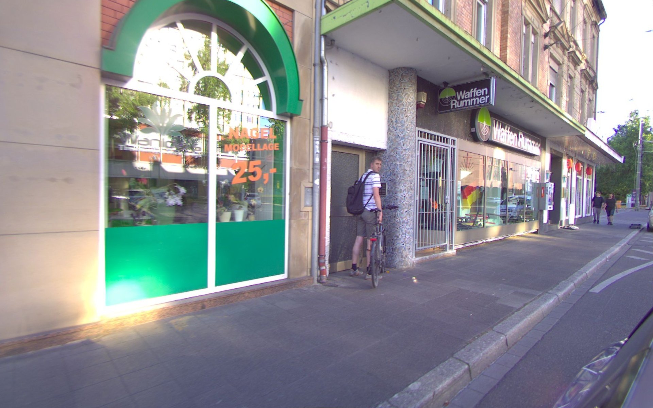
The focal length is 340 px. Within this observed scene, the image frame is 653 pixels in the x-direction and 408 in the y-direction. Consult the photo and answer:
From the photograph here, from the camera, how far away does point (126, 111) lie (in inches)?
349

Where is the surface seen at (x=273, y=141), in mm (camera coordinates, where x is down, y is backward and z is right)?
(-839, -5024, -719)

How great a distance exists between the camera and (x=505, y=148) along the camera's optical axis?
10.1 metres

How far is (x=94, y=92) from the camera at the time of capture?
10.2 ft

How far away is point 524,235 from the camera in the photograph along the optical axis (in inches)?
456

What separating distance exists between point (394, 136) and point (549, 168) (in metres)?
13.2

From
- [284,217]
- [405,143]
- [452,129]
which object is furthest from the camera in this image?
[452,129]

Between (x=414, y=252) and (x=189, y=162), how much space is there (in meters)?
5.49

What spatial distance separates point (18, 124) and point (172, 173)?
20.4ft

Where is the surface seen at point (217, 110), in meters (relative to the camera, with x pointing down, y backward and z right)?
(-1.06, -4.15, -1.28)

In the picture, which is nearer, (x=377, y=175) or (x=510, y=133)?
(x=377, y=175)

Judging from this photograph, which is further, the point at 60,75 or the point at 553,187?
the point at 553,187

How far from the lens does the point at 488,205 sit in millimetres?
11093

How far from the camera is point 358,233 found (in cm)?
562

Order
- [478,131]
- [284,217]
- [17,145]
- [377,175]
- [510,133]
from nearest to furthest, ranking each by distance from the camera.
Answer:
[17,145], [284,217], [377,175], [478,131], [510,133]

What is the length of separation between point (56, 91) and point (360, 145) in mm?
4543

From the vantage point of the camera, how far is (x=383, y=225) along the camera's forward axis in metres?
5.84

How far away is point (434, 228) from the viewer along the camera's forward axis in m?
8.28

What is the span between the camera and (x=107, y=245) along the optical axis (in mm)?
3354

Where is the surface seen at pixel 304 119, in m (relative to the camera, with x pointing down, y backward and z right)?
(-1.16, -5.02, -0.26)

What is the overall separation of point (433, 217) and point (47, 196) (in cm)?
784

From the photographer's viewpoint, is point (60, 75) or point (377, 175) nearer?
point (60, 75)

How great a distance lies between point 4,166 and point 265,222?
8.82 ft
